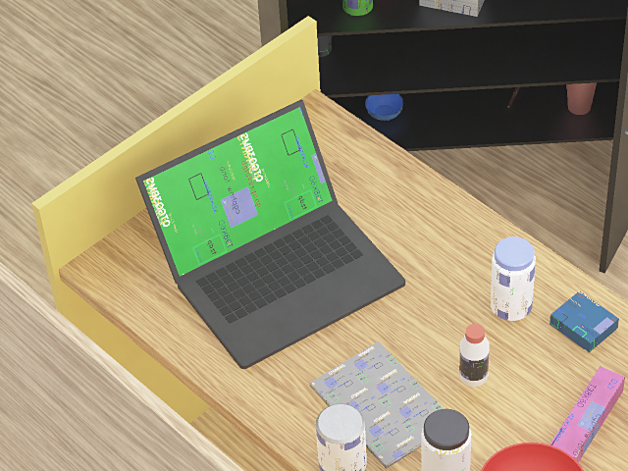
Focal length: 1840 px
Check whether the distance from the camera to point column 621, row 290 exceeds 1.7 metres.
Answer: Yes
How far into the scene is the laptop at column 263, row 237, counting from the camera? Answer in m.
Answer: 3.13 metres
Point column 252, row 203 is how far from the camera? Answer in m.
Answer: 3.11 metres
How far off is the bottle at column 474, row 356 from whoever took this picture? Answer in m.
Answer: 2.87 metres
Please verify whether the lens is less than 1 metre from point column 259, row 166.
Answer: No
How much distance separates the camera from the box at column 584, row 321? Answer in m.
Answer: 2.97 metres
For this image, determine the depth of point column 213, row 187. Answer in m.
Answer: 3.07 metres
